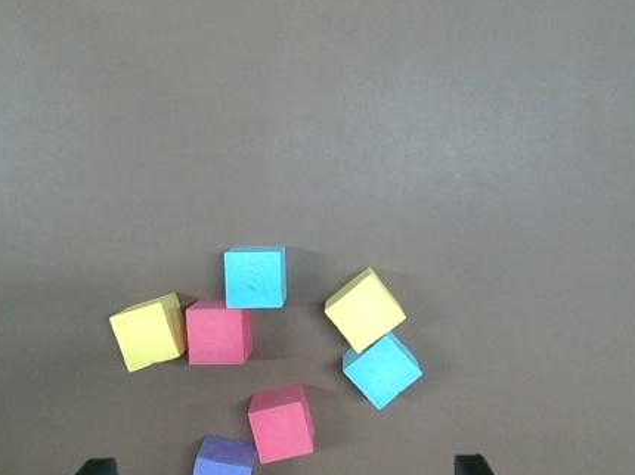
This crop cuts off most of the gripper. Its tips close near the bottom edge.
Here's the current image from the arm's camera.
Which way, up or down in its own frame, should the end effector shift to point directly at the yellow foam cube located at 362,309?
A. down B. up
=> A.
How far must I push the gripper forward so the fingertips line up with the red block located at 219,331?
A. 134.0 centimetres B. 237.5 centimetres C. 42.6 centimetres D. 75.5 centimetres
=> C.
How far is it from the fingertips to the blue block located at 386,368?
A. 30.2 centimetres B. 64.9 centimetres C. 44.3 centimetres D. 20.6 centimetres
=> C.
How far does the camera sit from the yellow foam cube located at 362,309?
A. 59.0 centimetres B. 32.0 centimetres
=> A.
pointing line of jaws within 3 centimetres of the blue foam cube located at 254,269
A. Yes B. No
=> B.
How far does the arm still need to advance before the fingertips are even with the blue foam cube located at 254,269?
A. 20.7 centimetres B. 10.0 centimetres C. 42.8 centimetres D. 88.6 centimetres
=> C.
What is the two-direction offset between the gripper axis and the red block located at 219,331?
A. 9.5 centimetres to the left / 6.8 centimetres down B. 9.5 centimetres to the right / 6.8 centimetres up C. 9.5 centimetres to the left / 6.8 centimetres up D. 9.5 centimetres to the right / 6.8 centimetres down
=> A.
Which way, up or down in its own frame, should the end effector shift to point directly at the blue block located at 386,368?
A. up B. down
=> B.
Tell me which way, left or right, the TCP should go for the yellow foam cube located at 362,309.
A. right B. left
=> A.
